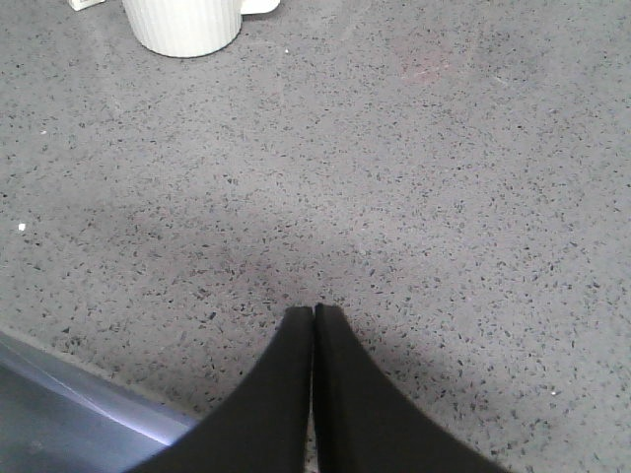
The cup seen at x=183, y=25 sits 30.7 cm from the camera.
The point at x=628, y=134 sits 30.8 cm from the camera.
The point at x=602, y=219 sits 27.2 cm from the camera.
